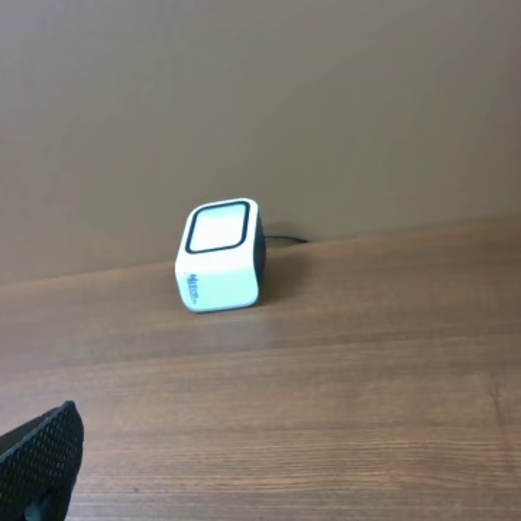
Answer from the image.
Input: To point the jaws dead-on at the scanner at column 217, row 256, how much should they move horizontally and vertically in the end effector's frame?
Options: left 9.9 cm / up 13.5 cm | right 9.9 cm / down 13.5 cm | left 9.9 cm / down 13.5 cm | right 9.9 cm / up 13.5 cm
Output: left 9.9 cm / down 13.5 cm
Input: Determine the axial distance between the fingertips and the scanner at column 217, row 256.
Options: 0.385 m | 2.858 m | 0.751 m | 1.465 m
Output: 0.385 m
